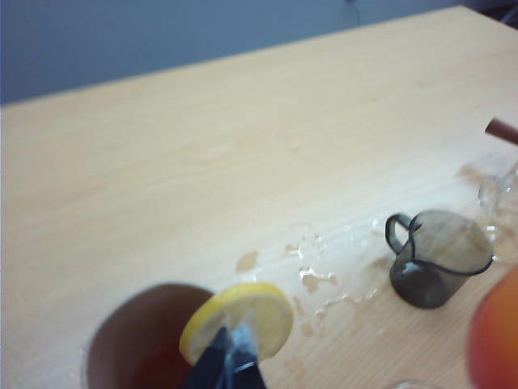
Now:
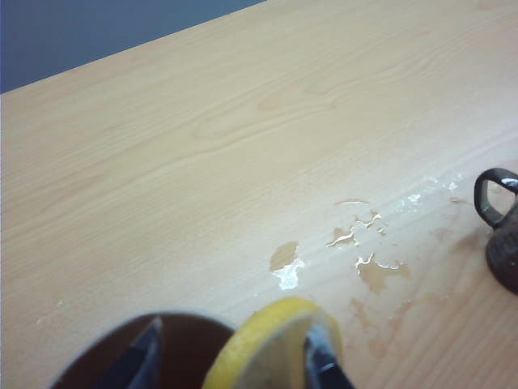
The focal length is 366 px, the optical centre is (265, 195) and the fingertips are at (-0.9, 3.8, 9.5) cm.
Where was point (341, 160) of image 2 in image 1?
[297, 194]
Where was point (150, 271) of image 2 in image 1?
[144, 264]
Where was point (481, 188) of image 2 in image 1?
[390, 225]
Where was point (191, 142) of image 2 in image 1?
[181, 165]
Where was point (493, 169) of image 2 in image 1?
[399, 213]
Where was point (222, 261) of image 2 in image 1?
[201, 261]
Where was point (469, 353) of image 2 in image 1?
[368, 338]
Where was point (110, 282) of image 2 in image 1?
[110, 270]
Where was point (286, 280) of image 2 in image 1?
[247, 279]
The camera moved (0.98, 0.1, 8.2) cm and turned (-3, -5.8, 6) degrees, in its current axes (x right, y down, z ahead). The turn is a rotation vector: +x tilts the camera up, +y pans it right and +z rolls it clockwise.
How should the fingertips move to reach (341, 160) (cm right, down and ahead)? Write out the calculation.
Same point in image 1: (297, 194)
Lens distortion: small
Without the rotation = (297, 194) rotated by (3, 5.8, -6) degrees = (334, 169)
Shift in y = 169 − 160 = 9 px, too small to triangulate
Estimated depth ≈ 28.8 cm
Right of the camera = (x − centre x) × depth ÷ focal length = (341 − 265) × 28.8 ÷ 366 = 6.0 cm
Down from the camera = (y − centre y) × depth ÷ focal length = (160 − 195) × 28.8 ÷ 366 = -2.8 cm
Offset = (right, down, depth) − fingertips = (6.0, -2.8, 28.8) − (-0.9, 3.8, 9.5) = (6.9, -6.6, 19.3) cm
Between the fingers? no
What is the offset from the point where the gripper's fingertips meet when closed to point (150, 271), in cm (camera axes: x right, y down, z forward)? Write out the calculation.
Same point in image 1: (144, 264)
Lens distortion: small
Without the rotation = (144, 264) rotated by (3, 5.8, -6) degrees = (191, 253)
Shift in x = 191 − 150 = 41 px
Pixels from centre = 191 − 265 = -74 px
Depth = (focal length × move right − pixels from centre × move ahead) ÷ shift = (366 × 0.98 − (-74) × 8.2) ÷ 41 = (358.68 − (-606.8)) ÷ 41 = 965.48 ÷ 41 = 23.5 cm
Right of the camera = (x − centre x) × depth ÷ focal length = (150 − 265) × 23.5 ÷ 366 = -7.4 cm
Down from the camera = (y − centre y) × depth ÷ focal length = (271 − 195) × 23.5 ÷ 366 = 4.9 cm
Offset = (right, down, depth) − fingertips = (-7.4, 4.9, 23.5) − (-0.9, 3.8, 9.5) = (-6.5, 1.1, 14.0) cm
Between the fingers? no
